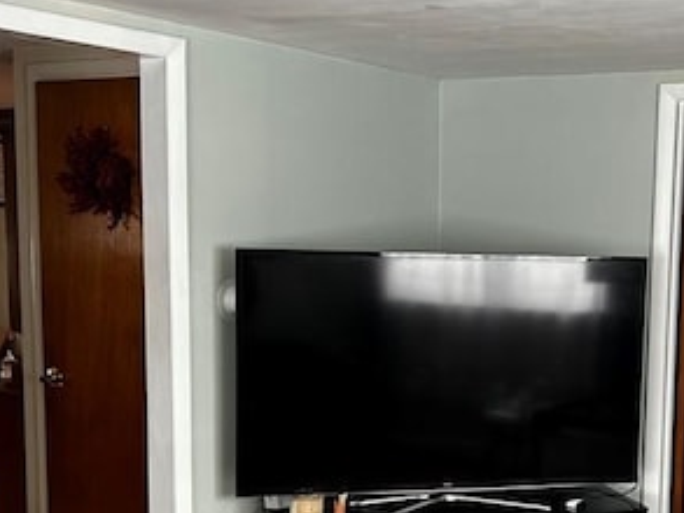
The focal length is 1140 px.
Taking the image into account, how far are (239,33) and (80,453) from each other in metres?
1.77

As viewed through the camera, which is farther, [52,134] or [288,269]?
[52,134]

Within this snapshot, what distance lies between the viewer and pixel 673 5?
115 inches

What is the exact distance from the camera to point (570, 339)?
160 inches

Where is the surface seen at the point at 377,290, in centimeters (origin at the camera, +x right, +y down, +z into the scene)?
(12, 12, 391)

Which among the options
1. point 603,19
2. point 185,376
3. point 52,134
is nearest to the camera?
point 603,19

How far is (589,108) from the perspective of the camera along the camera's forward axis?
4471mm

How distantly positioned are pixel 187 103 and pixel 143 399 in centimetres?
115

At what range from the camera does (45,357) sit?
15.2 feet

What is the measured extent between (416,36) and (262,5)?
2.03ft

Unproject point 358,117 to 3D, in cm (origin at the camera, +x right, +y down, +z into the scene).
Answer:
(7, -53, 444)

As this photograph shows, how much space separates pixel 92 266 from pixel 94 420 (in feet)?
1.92

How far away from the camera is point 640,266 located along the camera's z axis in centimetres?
406

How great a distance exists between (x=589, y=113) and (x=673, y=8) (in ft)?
5.04

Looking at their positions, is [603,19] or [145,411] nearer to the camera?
[603,19]

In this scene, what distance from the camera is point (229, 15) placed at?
346cm

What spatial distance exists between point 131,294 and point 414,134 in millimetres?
1329

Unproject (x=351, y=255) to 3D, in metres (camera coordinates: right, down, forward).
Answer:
(0.03, 0.00, 3.87)

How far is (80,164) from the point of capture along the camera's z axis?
438 centimetres

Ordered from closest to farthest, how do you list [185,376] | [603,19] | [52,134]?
[603,19], [185,376], [52,134]

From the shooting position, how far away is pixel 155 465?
3.85 m

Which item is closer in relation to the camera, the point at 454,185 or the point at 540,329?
the point at 540,329

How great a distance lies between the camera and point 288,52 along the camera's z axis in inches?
162
